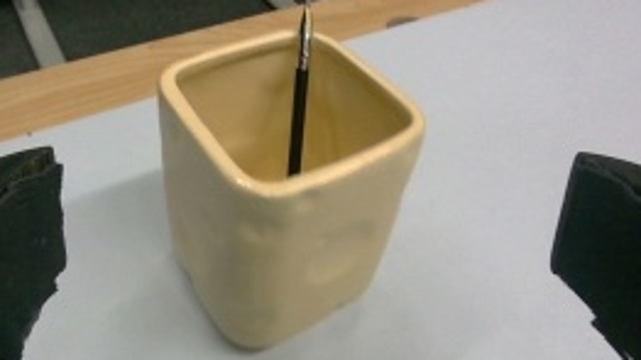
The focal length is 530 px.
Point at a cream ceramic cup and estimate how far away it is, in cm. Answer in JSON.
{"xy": [280, 236], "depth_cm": 17.8}
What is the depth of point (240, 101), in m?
0.241
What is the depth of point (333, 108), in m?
0.242
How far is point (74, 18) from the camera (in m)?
1.630
